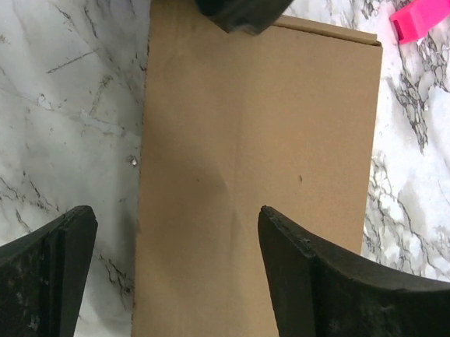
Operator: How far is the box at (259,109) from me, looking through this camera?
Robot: 169 mm
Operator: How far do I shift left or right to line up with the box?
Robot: Right: 41 mm
